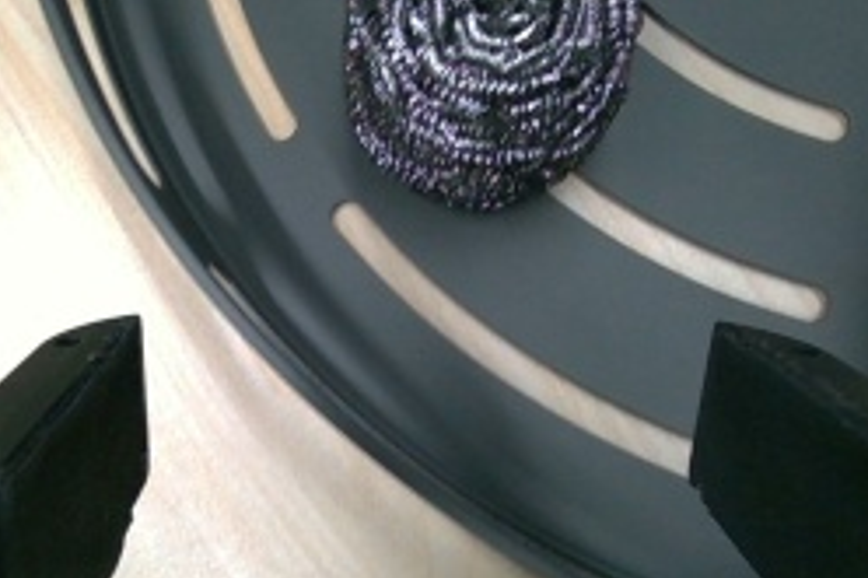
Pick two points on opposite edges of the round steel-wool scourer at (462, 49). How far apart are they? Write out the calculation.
True span ~ 5.5 cm
Edges: (344, 49), (635, 49)
Apparent span = 635 - 344 = 291 px
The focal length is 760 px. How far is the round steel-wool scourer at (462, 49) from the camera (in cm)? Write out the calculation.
Depth = focal length * true span / apparent span = 760 * 5.5 / 291 = 14.4 cm
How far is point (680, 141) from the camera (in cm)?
17.2
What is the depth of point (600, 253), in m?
0.171
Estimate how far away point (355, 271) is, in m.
0.178
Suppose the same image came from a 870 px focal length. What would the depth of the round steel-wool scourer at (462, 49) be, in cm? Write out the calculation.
Depth = focal length * true span / apparent span = 870 * 5.5 / 291 = 16.4 cm
